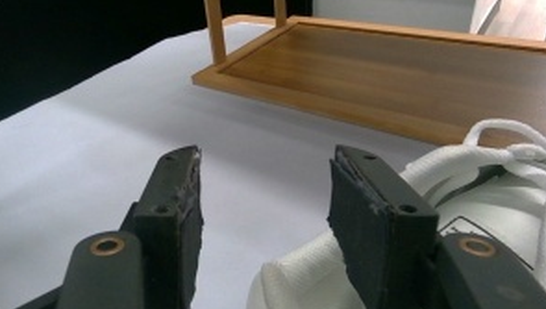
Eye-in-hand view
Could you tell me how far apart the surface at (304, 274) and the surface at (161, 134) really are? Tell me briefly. About 0.271 m apart.
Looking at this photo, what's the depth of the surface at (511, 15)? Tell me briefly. 2.211 m from the camera.
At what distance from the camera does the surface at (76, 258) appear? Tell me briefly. The camera is 0.064 m from the surface at (76, 258).
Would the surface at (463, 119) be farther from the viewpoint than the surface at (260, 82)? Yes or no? No
